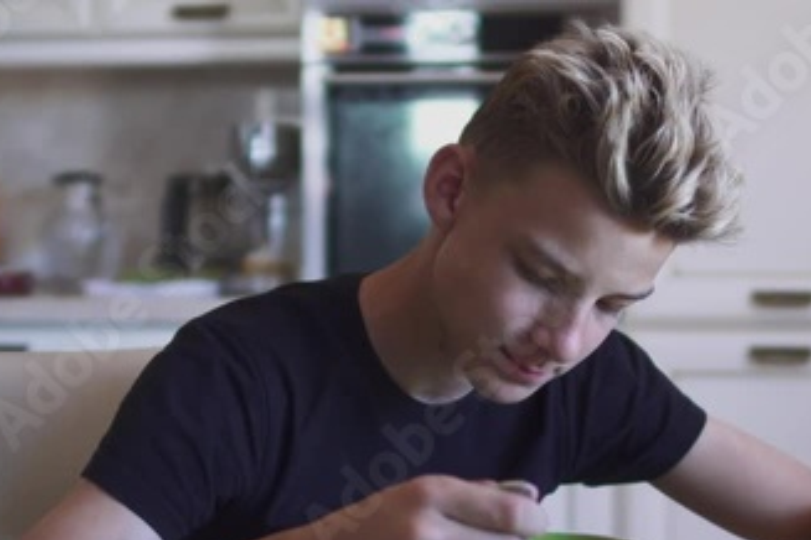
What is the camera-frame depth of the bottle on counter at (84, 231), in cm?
301.6
